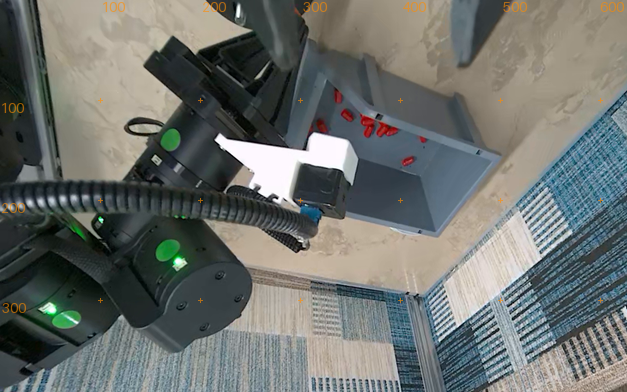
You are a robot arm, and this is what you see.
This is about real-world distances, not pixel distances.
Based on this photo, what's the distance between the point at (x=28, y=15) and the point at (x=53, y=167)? ~19.1 cm
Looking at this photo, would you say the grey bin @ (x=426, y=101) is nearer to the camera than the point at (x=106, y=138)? yes
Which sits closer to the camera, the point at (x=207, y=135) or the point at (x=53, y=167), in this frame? the point at (x=207, y=135)
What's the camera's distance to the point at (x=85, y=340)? ~29.4 cm
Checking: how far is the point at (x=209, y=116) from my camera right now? ~26.7 cm
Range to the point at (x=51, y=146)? ~57.0 cm
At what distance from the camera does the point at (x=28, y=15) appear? ~47.2 cm
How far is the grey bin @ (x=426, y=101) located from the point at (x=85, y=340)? ~42.4 cm
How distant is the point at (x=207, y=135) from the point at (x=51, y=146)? ~39.3 cm
